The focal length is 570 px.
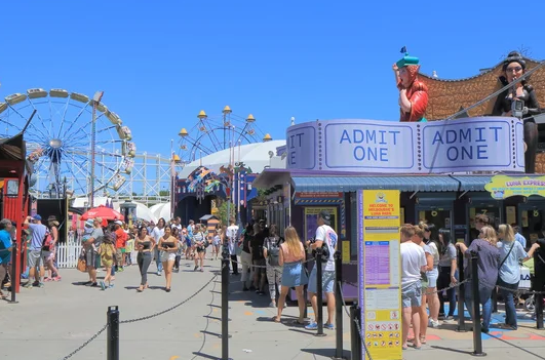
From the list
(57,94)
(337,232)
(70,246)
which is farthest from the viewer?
(57,94)

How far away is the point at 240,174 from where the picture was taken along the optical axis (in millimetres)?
32585

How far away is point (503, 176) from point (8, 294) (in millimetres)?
10589

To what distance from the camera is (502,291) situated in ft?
28.9

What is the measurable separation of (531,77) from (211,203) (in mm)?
34575

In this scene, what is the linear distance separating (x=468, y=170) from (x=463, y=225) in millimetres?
1226

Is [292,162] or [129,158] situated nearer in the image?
[292,162]

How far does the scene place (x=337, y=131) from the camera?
40.0 ft

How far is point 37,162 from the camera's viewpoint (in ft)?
133

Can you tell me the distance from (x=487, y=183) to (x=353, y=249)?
3.13m

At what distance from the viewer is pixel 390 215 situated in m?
6.92

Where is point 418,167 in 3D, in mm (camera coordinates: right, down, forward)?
(3284, -277, 12694)

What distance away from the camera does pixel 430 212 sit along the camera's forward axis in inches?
486

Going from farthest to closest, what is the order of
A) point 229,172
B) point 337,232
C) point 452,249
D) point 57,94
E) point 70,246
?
point 57,94, point 229,172, point 70,246, point 337,232, point 452,249

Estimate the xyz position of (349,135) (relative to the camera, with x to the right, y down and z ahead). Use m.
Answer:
(1.67, -0.96, 12.22)

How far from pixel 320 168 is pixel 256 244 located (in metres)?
2.19

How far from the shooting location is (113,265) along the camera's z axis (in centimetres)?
1485

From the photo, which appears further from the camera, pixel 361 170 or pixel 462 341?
pixel 361 170

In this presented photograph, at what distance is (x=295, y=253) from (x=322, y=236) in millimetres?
527

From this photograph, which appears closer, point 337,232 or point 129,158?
point 337,232

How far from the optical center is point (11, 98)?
3831 cm

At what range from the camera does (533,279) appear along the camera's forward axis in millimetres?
9935

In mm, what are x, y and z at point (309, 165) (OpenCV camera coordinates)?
(810, -315, 12364)
